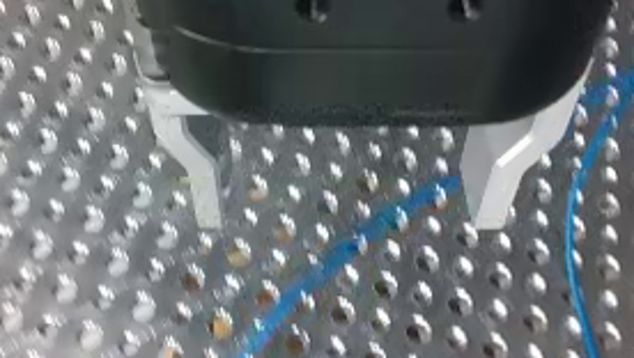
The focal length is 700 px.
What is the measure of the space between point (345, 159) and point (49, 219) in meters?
0.12

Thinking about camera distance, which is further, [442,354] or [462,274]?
[462,274]

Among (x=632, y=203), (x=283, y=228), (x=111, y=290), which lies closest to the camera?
(x=111, y=290)

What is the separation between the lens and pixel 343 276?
0.26 meters

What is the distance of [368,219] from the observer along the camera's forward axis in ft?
0.90

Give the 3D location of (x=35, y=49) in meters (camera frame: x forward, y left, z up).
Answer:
(0.290, 0.118, 0.054)

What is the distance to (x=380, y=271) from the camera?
26.4 cm

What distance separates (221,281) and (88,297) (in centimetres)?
4.7

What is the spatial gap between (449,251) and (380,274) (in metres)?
0.03

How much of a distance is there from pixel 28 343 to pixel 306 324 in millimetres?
96

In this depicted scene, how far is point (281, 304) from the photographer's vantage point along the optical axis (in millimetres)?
254

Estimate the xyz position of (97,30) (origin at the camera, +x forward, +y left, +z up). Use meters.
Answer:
(0.300, 0.095, 0.064)

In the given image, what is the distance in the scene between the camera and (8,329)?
0.779 ft

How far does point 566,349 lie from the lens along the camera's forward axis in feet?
0.85

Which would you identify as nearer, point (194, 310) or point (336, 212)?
point (194, 310)

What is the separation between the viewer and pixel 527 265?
0.27 meters

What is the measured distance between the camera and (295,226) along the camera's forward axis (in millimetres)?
268

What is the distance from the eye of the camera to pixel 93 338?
24.1 cm

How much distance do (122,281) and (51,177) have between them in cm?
5.1

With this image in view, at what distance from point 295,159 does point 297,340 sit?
0.07m

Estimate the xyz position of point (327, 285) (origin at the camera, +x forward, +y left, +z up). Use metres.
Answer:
(0.259, -0.004, -0.040)

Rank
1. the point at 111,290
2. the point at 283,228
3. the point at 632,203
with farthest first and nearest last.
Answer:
the point at 632,203 → the point at 283,228 → the point at 111,290
